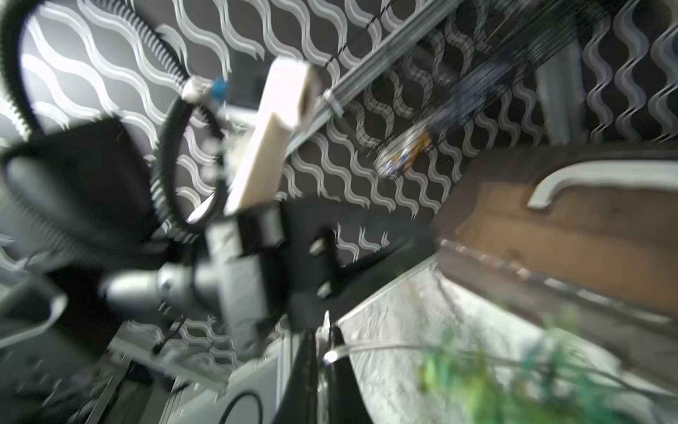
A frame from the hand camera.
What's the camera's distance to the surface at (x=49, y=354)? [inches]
About 5.5 in

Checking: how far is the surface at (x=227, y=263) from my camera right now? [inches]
About 4.1 in

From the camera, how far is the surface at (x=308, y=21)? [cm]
About 35.1 cm

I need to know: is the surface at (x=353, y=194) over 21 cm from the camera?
Yes

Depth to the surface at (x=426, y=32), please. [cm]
About 36.7 cm

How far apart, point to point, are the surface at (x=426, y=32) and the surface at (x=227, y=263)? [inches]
About 16.9 in

